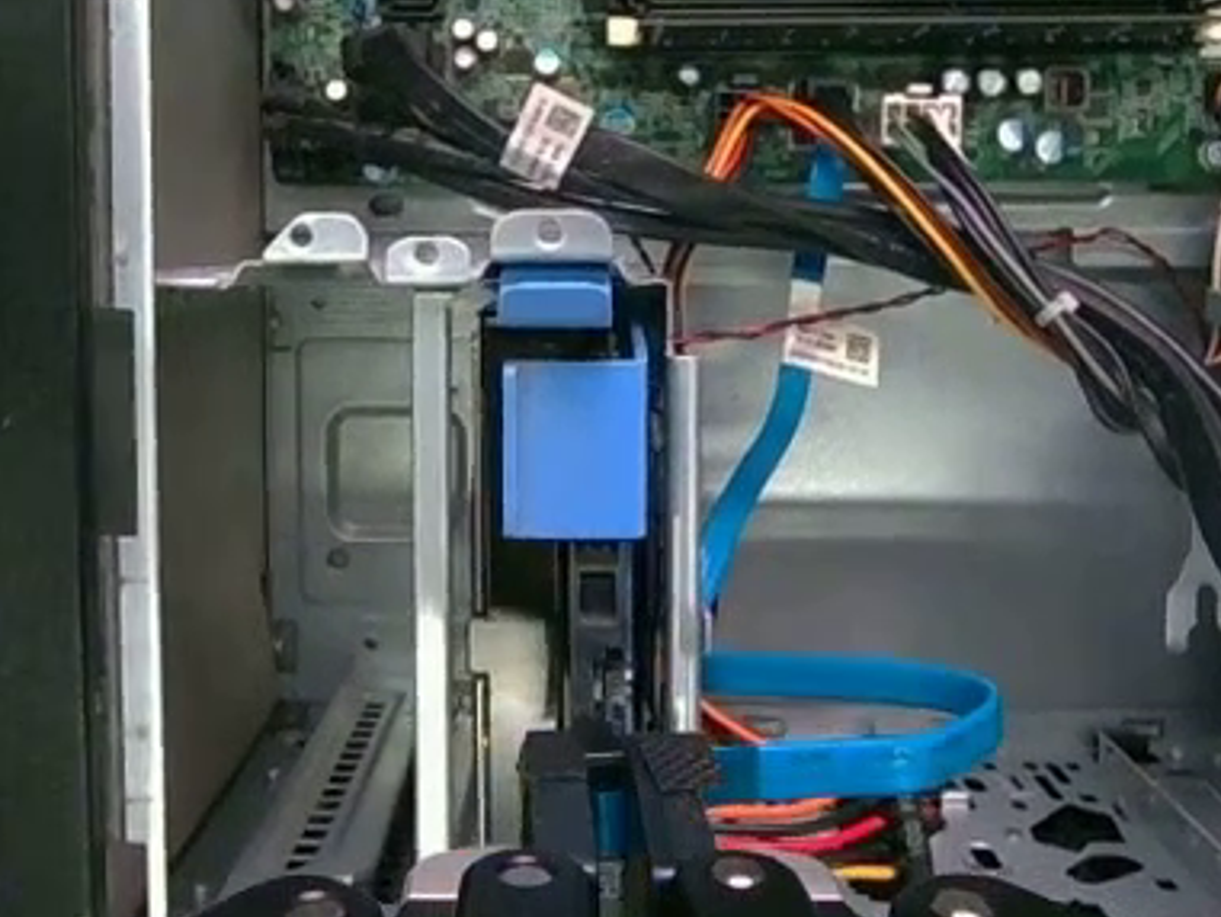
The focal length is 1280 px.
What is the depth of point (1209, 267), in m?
0.32
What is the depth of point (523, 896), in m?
0.11
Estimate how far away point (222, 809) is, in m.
0.27
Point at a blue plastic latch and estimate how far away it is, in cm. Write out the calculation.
Location: (575, 415)
Edges: (575, 360), (575, 540)
Size in the image = 540 - 360 = 180 px
Actual size ≈ 2.6 cm
Depth = focal length * actual size / size in the image = 1280 * 2.6 / 180 = 18.5 cm
